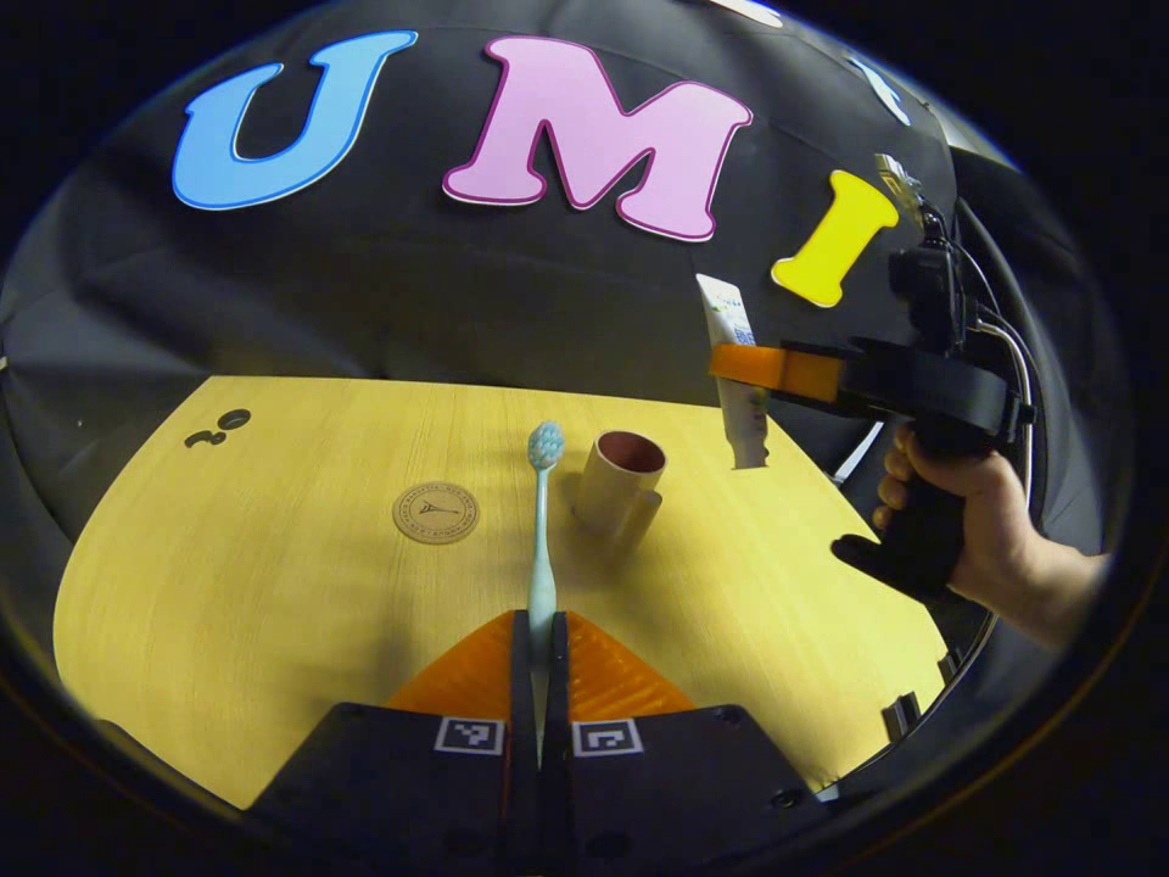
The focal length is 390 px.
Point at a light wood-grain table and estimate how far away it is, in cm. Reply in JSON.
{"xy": [253, 609], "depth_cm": 23.9}
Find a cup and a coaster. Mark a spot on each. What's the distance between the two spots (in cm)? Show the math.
Cup: pixel (619, 482), depth: about 35.6 cm
Coaster: pixel (435, 512), depth: about 39.2 cm
Difference in the image plane: about 18.8 cm
Depth difference = 39.2 - 35.6 = 3.6 cm
Distance = sqrt(difference in the image plane^2 + depth difference^2) = sqrt(18.8^2 + 3.6^2) = 19.1 cm
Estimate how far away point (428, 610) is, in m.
0.29
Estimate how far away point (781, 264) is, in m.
0.47
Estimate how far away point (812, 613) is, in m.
0.34
